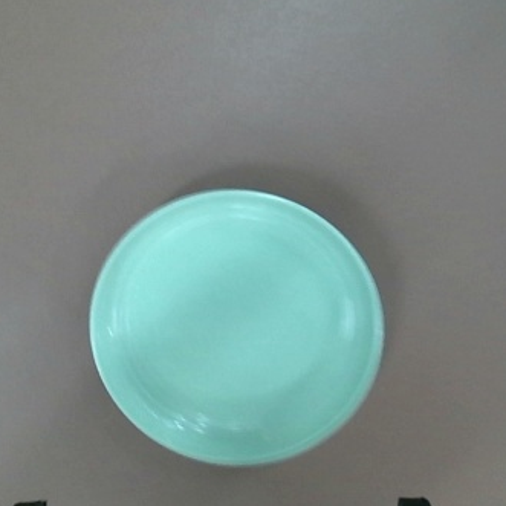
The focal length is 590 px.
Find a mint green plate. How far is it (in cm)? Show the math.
Location: (236, 323)
Endpoints: (90, 327), (382, 327)
Size in the image = 382 − 90 = 292 px
Physical size ≈ 19.8 cm
Distance = focal length × physical size / size in the image = 590 × 19.8 / 292 = 40.0 cm
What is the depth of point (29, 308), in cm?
42.3
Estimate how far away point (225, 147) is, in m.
0.39
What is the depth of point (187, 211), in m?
0.39
